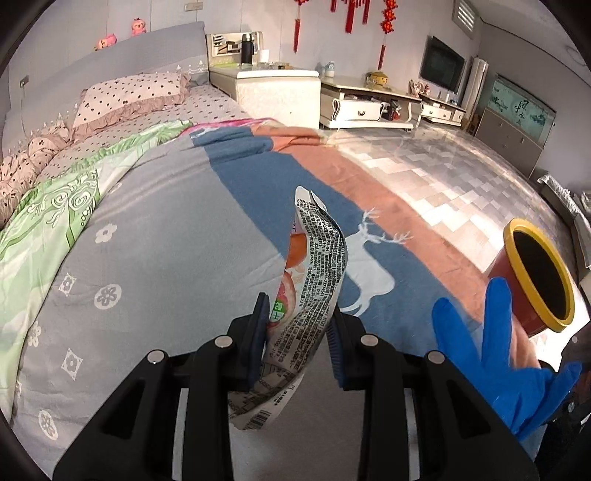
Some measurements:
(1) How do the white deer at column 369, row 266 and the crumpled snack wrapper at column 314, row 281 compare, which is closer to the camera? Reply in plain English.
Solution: Of the white deer at column 369, row 266 and the crumpled snack wrapper at column 314, row 281, the camera is closer to the crumpled snack wrapper.
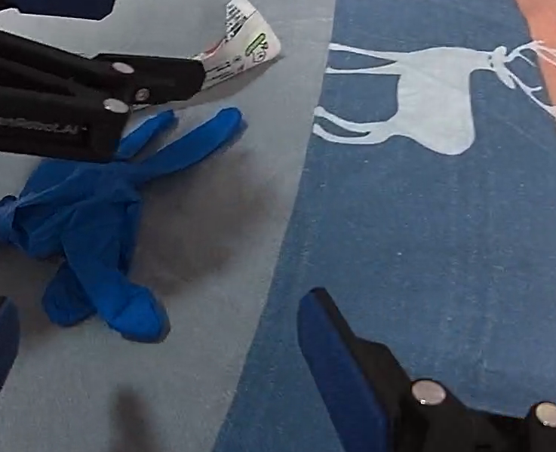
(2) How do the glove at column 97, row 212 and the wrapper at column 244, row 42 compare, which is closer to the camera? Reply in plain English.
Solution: Of the glove at column 97, row 212 and the wrapper at column 244, row 42, the camera is closer to the glove.
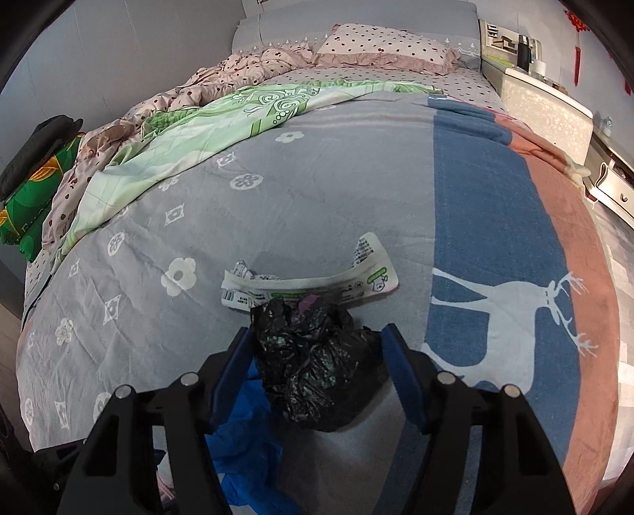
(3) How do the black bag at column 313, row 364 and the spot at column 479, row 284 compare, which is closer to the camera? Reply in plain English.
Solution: Of the black bag at column 313, row 364 and the spot at column 479, row 284, the camera is closer to the black bag at column 313, row 364.
